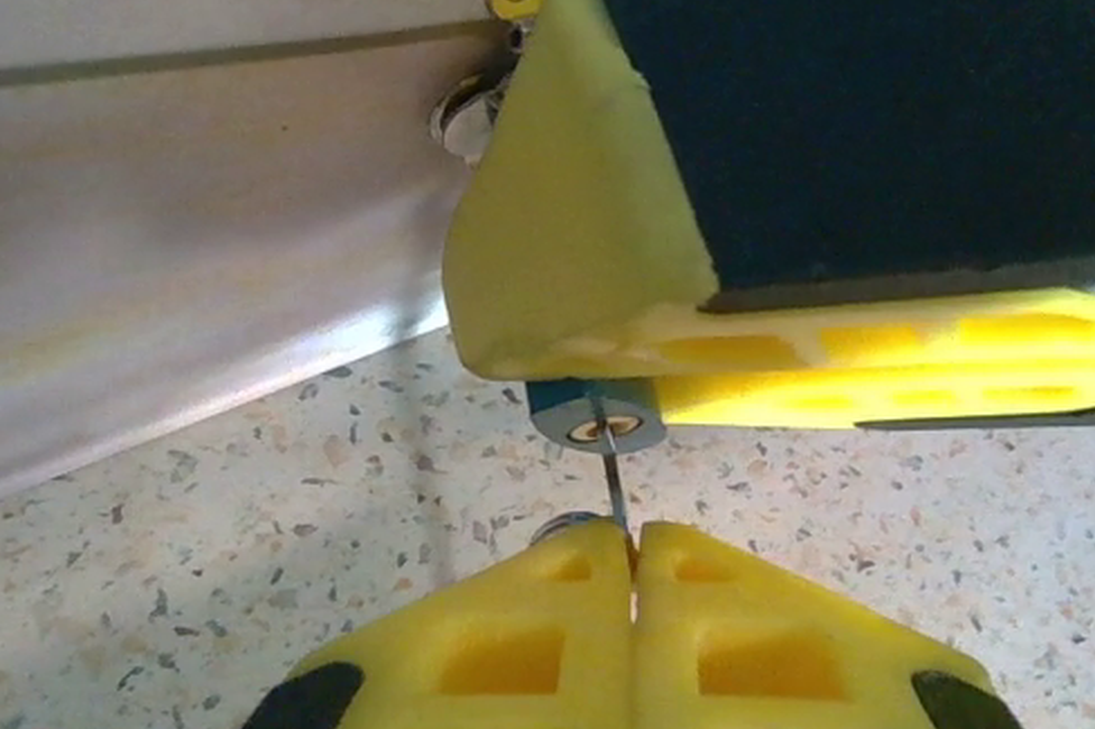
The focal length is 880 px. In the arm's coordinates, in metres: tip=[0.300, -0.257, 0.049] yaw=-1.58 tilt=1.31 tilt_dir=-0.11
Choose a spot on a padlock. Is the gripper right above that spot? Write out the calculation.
Padlock: at (584, 416)
Going straight down, the gripper lands at: (635, 575)
Error right in the image ≈ -0.009 m
Error up in the image ≈ 0.011 m
Image right, in the arm's axes = (cos(yaw), sin(yaw)) = (cos(-1.58), sin(-1.58)) = (-0.009, -1.000)
Image up, in the arm's axes = (-sin(yaw), cos(yaw)) = (1.000, -0.009)
Move = error right · image right + error up · image up = -0.009 · (-0.009, -1.000) + 0.011 · (1.000, -0.009) = (0.011, 0.009) m
Goal = tip + move = (0.300, -0.257) + (0.011, 0.009) = (0.311, -0.248) m
Distance to move = √(0.011² + 0.009²) = 0.014 m
Lined up (within 0.02 m)? 0.014 < 0.02, so yes
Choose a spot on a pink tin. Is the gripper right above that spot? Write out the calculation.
Pink tin: at (178, 167)
Going straight down, the gripper lands at: (635, 575)
Error right in the image ≈ -0.056 m
Error up in the image ≈ 0.024 m
Image right, in the arm's axes = (cos(yaw), sin(yaw)) = (cos(-1.58), sin(-1.58)) = (-0.009, -1.000)
Image up, in the arm's axes = (-sin(yaw), cos(yaw)) = (1.000, -0.009)
Move = error right · image right + error up · image up = -0.056 · (-0.009, -1.000) + 0.024 · (1.000, -0.009) = (0.025, 0.056) m
Goal = tip + move = (0.300, -0.257) + (0.025, 0.056) = (0.325, -0.201) m
Distance to move = √(0.025² + 0.056²) = 0.061 m
Lined up (within 0.02 m)? 0.061 ≥ 0.02, so no
